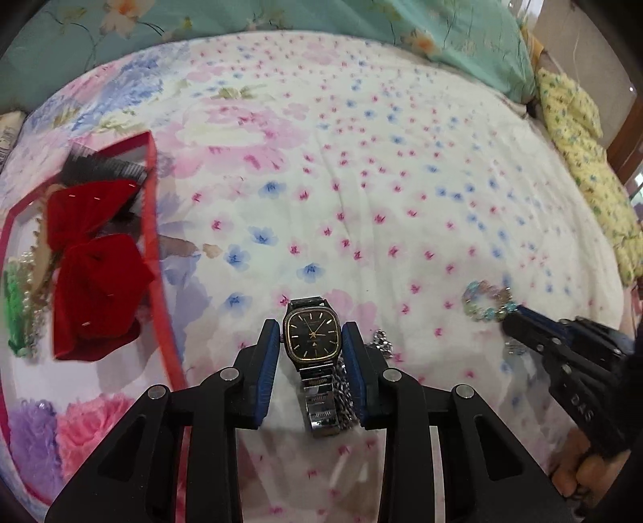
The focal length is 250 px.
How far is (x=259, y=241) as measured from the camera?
6.56 inches

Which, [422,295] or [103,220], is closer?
[103,220]

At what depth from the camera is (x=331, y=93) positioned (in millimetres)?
269

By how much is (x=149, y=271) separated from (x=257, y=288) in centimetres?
6.9

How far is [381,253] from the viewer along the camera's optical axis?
0.171m

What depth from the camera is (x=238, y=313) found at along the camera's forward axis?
0.472ft

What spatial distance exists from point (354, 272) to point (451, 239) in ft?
0.274

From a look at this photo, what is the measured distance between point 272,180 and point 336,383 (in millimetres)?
151

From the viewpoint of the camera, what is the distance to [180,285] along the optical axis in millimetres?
143

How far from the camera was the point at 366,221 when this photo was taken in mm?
181

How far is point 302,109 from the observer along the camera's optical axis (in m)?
0.252

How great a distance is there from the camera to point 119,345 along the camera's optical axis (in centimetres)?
8.9

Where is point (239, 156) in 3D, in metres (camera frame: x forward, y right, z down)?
(0.191, -0.060, -0.091)

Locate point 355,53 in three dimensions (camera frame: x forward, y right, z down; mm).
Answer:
(316, 81, -371)

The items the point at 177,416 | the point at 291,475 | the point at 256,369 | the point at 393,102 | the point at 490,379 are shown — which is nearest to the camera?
the point at 177,416

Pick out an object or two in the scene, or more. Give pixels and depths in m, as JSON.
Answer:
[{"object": "wristwatch", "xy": [312, 338], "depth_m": 0.115}, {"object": "floral bedspread", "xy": [401, 180], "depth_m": 0.203}, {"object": "red tray", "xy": [154, 258], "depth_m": 0.133}]

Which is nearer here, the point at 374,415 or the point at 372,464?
the point at 374,415
